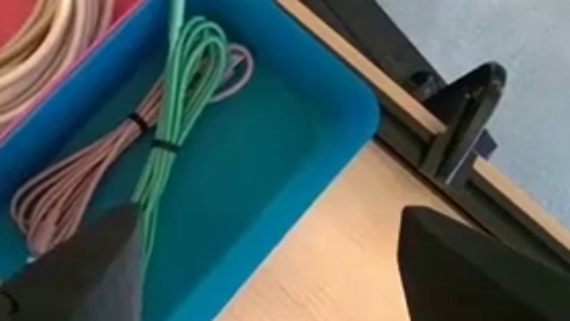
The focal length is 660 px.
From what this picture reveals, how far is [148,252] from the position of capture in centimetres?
35.6

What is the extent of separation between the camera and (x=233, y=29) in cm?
36.7

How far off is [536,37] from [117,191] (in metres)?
1.210

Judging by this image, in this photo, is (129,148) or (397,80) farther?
(397,80)

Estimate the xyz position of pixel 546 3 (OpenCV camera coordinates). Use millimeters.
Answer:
(530, -323, 1396)

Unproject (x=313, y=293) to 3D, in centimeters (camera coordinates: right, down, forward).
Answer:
(1.5, 7.4, 37.8)

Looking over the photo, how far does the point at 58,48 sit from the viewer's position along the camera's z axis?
0.321 meters

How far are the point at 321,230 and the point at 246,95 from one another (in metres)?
0.088

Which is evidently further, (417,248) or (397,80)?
(397,80)

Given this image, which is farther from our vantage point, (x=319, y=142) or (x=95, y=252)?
(x=319, y=142)

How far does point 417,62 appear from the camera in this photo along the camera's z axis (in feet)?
2.654

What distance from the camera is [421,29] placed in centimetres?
133.1

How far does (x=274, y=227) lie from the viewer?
334mm

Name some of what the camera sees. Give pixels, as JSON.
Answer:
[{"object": "green cable", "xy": [176, 105]}]

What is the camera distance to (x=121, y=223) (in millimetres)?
94

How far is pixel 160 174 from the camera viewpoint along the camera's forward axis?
34.8 centimetres

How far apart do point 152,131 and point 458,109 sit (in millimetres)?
182

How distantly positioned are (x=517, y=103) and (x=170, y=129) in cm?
113.0
